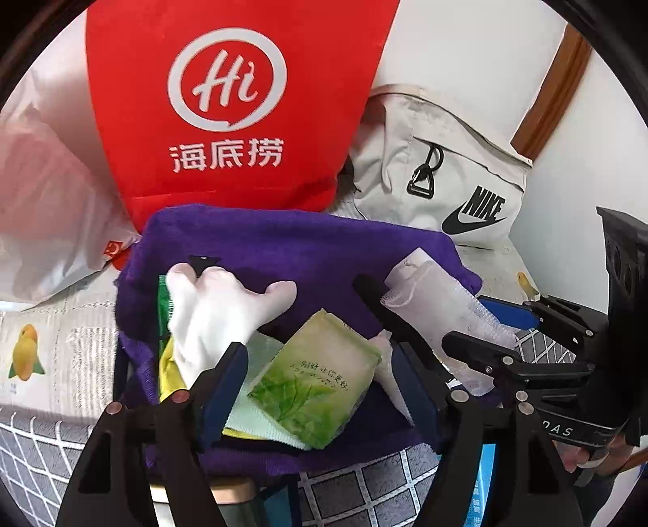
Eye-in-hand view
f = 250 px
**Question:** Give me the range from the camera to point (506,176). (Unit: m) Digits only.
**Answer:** 0.267

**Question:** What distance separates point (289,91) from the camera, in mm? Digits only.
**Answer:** 144

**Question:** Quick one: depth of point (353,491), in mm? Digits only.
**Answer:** 142

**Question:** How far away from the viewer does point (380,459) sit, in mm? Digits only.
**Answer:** 161

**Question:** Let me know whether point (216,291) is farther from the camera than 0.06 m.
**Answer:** Yes

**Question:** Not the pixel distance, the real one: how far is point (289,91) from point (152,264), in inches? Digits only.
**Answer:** 7.1

